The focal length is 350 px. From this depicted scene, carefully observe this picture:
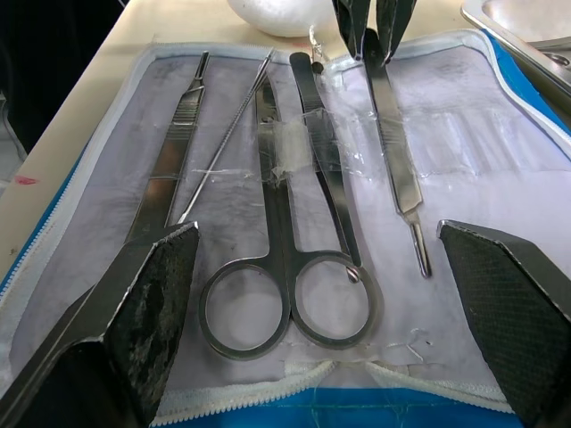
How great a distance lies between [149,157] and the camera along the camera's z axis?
124 mm

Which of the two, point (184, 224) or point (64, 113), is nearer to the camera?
point (184, 224)

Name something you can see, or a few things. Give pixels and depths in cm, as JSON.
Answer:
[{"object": "scalpel handle", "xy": [393, 152], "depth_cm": 12.1}]

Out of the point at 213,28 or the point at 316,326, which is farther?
the point at 213,28

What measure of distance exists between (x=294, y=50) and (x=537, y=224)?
0.467 feet

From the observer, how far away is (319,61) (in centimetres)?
16.4

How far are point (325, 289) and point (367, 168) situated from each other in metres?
0.046

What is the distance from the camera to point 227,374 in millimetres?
80

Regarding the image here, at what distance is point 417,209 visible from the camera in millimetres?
107

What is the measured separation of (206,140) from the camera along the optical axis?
0.422 feet

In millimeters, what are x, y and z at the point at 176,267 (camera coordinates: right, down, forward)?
(-25, 13, 81)

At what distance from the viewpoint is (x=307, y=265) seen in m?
0.096

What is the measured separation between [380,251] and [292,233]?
1.01 inches

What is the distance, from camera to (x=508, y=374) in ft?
0.228

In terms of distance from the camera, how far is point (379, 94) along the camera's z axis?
0.141m

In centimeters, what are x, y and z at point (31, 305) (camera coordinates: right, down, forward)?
(-6.5, 2.4, 8.9)

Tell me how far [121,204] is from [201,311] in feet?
0.149

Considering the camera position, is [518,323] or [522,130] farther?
[522,130]
